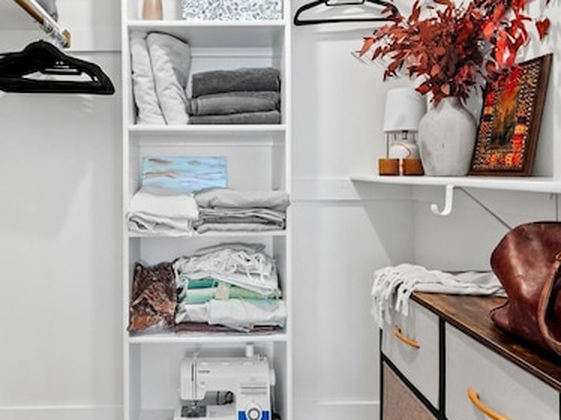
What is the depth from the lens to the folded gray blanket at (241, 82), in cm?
223.4
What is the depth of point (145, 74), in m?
2.186
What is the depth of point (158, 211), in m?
2.123
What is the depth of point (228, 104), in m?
2.201
